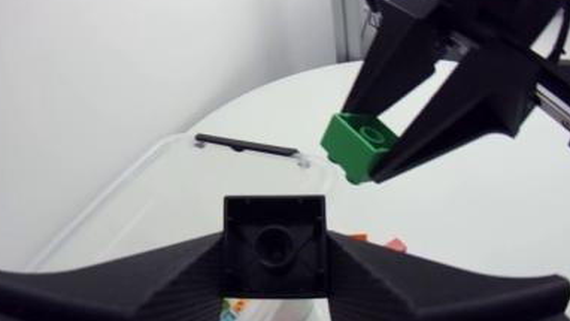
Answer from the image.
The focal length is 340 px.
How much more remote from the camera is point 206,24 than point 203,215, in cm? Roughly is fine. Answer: by 35 centimetres
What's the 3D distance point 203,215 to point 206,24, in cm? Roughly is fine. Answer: Roughly 51 centimetres in a straight line.
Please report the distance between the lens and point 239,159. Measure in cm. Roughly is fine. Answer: 30 centimetres or so.
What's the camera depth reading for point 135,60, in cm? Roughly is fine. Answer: Somewhere near 56 centimetres.
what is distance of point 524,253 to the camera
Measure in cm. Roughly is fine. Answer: About 34 centimetres.
